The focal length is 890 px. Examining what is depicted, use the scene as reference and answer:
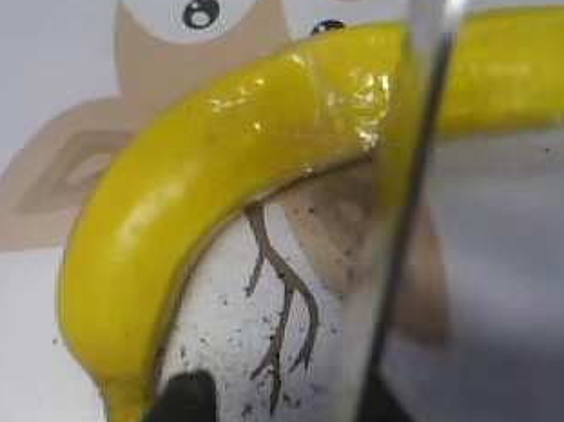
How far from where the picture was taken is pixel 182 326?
249 mm

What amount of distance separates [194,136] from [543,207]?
0.331 ft

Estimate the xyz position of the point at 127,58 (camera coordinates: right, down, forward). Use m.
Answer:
(-0.045, -0.045, 0.260)

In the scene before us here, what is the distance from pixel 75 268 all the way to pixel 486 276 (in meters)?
0.112

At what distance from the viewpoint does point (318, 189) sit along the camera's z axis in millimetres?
251

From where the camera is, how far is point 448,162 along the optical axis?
0.254 meters

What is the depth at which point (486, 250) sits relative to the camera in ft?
0.821

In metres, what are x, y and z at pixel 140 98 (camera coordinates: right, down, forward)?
(-0.041, -0.033, 0.258)

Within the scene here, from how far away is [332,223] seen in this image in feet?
0.820

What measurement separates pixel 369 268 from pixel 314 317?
20 millimetres

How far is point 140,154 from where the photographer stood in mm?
225

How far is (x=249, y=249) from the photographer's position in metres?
0.250

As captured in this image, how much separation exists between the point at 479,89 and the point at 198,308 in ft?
0.316

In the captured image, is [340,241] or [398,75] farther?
[340,241]

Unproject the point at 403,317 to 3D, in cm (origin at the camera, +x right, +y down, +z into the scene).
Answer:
(3.4, 3.0, 24.8)

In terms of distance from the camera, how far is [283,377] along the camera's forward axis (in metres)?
0.247

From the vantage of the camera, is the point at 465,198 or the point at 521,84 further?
the point at 465,198

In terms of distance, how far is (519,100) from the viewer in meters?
0.224

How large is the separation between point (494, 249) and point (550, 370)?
0.036 m

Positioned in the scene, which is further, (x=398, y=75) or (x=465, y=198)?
(x=465, y=198)

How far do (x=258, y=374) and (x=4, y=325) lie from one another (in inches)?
2.92
